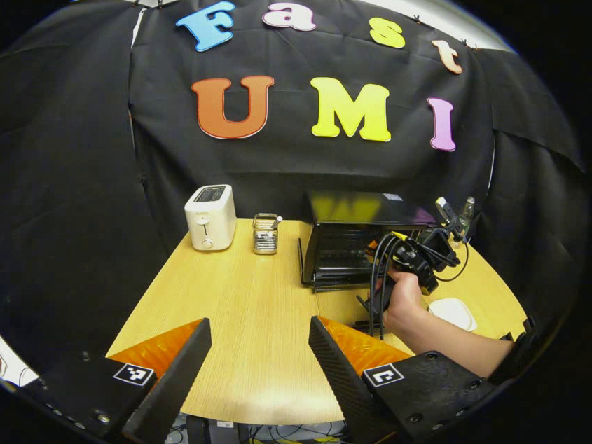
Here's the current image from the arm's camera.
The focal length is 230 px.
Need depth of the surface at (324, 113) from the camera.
~738 mm
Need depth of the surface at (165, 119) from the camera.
~652 mm
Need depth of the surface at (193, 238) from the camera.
~572 mm
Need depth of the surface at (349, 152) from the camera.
~802 mm
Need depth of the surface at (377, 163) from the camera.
~826 mm
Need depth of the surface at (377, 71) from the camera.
~668 mm
